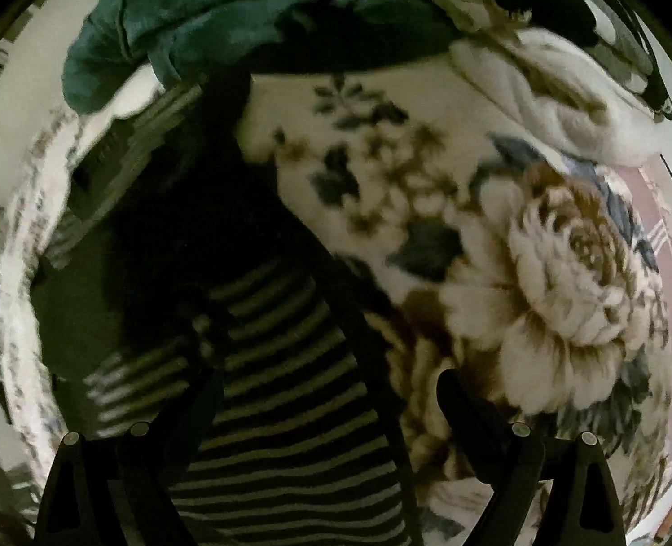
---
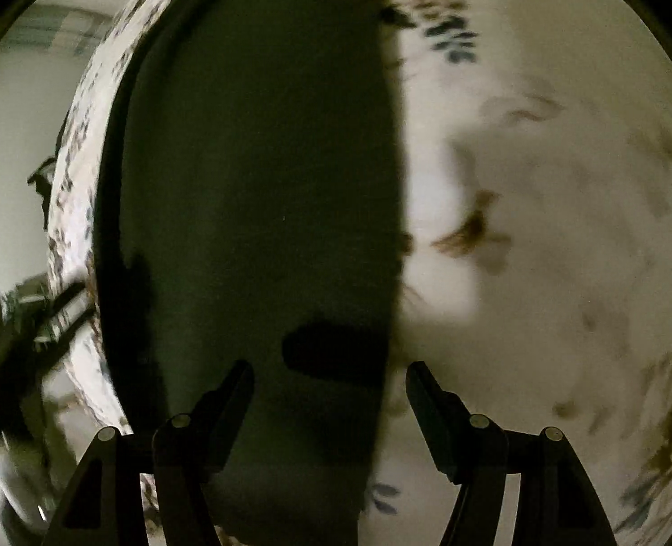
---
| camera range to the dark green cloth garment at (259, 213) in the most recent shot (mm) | 126 |
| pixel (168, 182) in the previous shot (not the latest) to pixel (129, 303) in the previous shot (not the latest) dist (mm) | 121 |
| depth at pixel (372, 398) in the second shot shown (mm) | 116 |
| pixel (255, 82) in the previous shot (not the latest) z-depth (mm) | 241 |
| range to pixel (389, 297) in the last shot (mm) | 113 |
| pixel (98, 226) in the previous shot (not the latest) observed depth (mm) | 233 |
